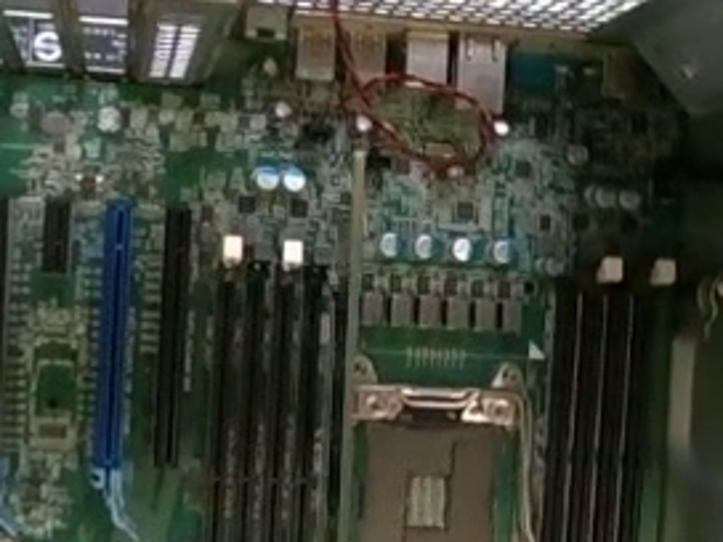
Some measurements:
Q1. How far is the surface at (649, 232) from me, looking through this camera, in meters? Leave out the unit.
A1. 0.399

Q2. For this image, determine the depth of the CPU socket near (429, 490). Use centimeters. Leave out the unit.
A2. 38.2

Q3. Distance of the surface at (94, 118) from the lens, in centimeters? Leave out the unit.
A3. 35.9

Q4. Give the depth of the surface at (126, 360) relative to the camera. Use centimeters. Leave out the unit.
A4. 35.8

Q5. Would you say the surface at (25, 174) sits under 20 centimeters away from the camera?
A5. no

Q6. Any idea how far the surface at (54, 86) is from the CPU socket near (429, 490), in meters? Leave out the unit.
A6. 0.196

